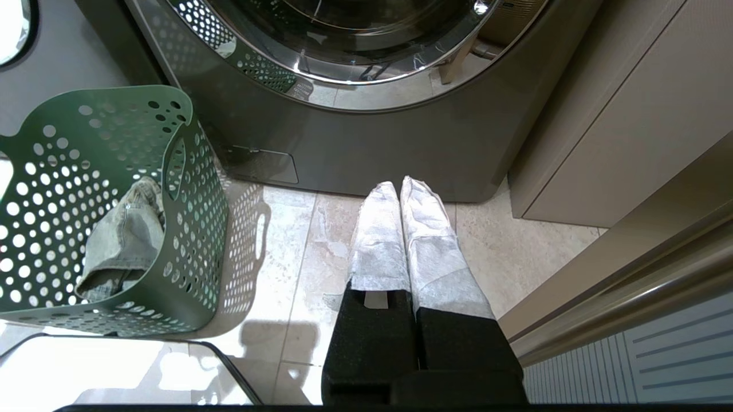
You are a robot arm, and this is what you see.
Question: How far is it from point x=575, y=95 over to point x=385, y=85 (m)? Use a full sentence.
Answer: The vector from point x=575, y=95 to point x=385, y=85 has a length of 0.31 m.

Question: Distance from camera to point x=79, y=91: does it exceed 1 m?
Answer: no

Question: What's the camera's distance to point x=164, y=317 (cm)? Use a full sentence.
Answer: In camera coordinates, point x=164, y=317 has a depth of 59 cm.

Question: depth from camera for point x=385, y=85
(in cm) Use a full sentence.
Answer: In camera coordinates, point x=385, y=85 has a depth of 58 cm.

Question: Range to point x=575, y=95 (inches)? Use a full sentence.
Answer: The distance from the camera to point x=575, y=95 is 24 in.

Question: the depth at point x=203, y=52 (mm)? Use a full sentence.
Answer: The camera is separated from point x=203, y=52 by 587 mm.

